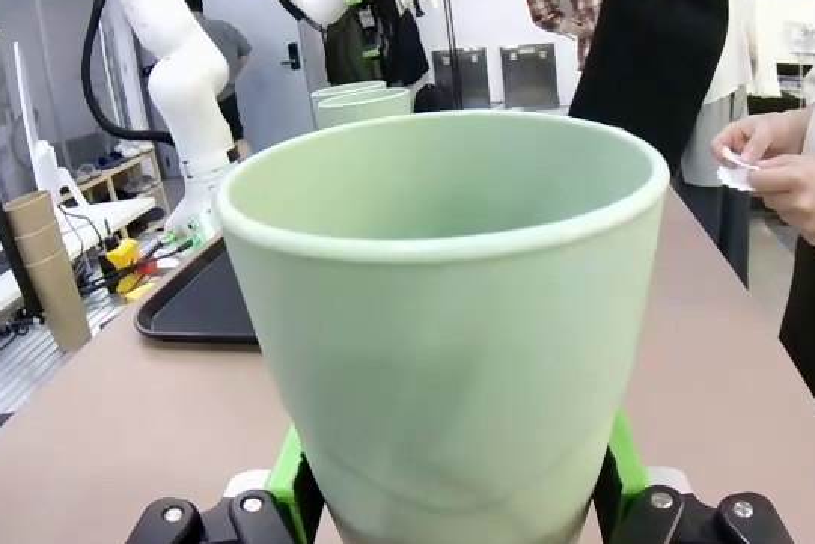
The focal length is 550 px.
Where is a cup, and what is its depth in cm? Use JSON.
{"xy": [381, 101], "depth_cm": 45.8}
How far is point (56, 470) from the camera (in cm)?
28.7
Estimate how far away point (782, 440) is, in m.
0.259
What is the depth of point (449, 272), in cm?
6.3
